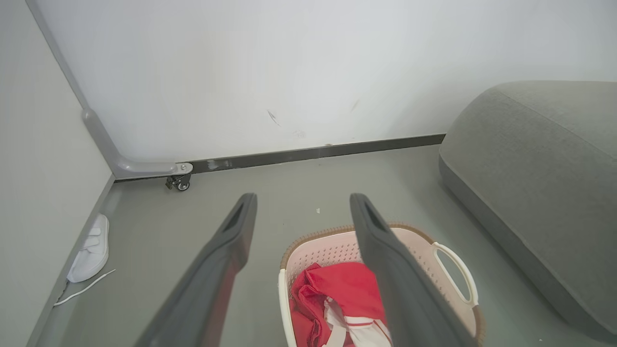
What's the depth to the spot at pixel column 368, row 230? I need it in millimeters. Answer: Around 84 mm.
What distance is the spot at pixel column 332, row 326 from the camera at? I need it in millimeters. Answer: Around 369 mm.
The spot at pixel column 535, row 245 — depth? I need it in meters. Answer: Around 0.455 m.
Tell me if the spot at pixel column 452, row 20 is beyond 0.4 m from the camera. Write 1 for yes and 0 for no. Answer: 1
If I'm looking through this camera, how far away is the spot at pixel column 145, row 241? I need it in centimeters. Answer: Around 56.1 cm.
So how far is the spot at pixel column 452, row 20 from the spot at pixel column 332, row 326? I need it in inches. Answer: Around 30.9 in.
